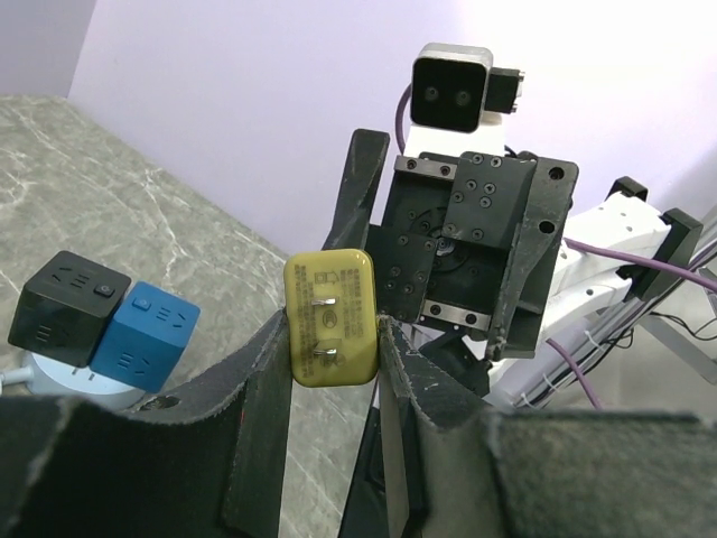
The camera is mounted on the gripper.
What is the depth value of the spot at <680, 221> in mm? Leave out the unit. 428
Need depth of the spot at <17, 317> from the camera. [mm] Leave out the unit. 321
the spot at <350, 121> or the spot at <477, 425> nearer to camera spot at <477, 425>
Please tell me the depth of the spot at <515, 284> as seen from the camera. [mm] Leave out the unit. 185
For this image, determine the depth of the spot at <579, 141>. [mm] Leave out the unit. 656
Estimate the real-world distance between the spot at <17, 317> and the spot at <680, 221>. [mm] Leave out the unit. 587
